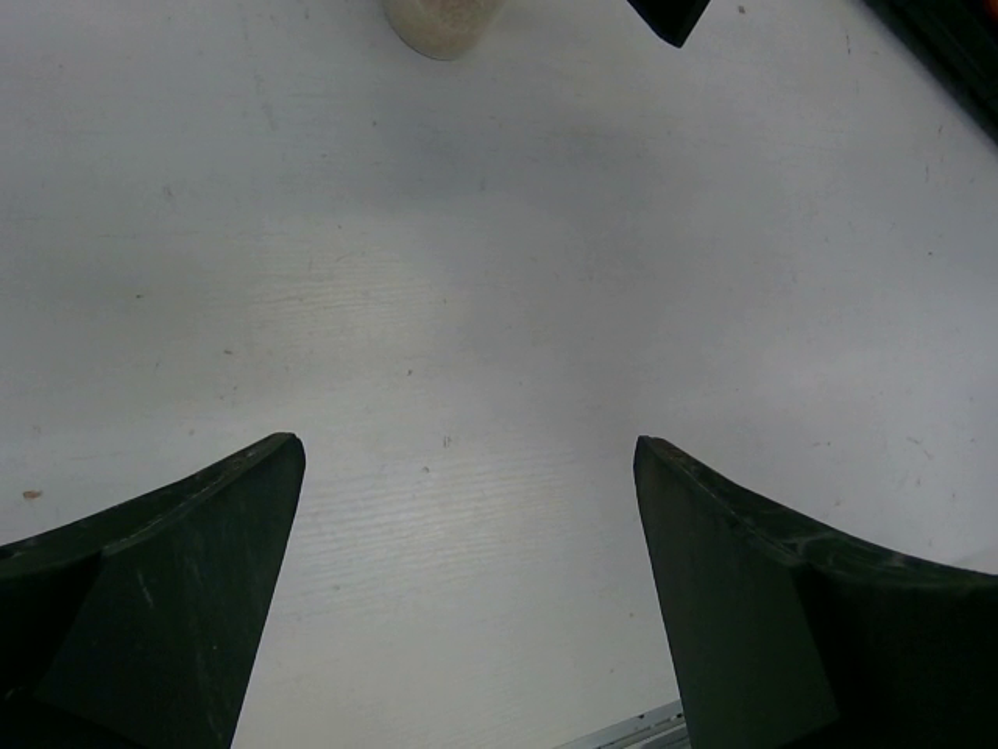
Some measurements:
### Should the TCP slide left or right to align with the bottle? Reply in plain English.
To grasp the bottle, the jaws have to slide left.

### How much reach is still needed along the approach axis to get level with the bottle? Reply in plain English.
Looking down the gripper's axis, the fingertips are behind the bottle by 26.3 cm.

